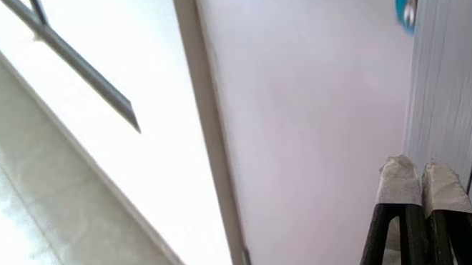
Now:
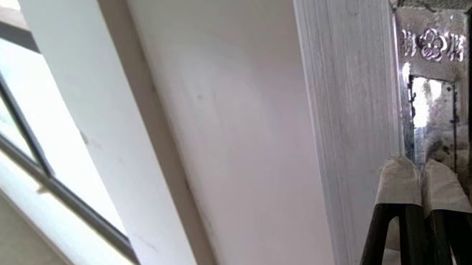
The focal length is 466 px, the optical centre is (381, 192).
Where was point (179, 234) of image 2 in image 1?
[181, 67]
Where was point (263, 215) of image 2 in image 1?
[279, 35]
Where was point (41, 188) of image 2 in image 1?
[34, 37]
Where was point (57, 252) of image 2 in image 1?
[48, 113]
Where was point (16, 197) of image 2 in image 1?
[6, 48]
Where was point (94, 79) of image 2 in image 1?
out of view
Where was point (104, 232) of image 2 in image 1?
[99, 86]
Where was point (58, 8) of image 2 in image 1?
out of view
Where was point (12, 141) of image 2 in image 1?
out of view
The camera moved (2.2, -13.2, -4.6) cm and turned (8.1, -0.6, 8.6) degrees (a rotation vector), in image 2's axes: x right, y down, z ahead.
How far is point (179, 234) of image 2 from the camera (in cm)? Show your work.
Match in image 1: (181, 67)
Lens distortion: small
Corrected for the turn = (181, 67) rotated by (-8.1, 0.6, -8.6) degrees = (180, 165)
Disparity in y = 165 − 234 = -69 px
Pixels from centre = 165 − 192 = -27 px
Depth = (focal length × move down − pixels from centre × move ahead) ÷ disparity = (466 × (-13.2) − (-27) × (-4.6)) ÷ (-69) = (-6151.2 − 124.2) ÷ (-69) = -6275.4 ÷ (-69) = 90.9 cm
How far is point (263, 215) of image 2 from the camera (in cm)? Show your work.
Match in image 1: (279, 35)
Lens distortion: small
Corrected for the turn = (279, 35) rotated by (-8.1, 0.6, -8.6) degrees = (271, 121)
Disparity in y = 121 − 215 = -94 px
Pixels from centre = 121 − 192 = -71 px
Depth = (focal length × move down − pixels from centre × move ahead) ÷ disparity = (466 × (-13.2) − (-71) × (-4.6)) ÷ (-94) = (-6151.2 − 326.6) ÷ (-94) = -6477.8 ÷ (-94) = 68.9 cm
